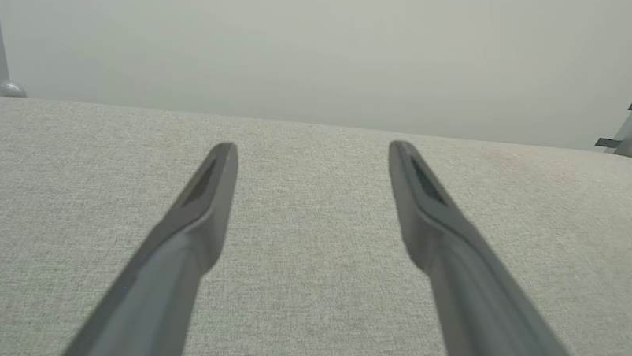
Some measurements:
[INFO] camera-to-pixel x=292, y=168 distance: 14 inches
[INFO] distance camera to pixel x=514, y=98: 29 inches
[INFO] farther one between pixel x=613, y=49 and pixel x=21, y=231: Pixel x=613, y=49
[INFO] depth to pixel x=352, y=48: 25 inches
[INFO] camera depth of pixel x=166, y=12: 21 inches
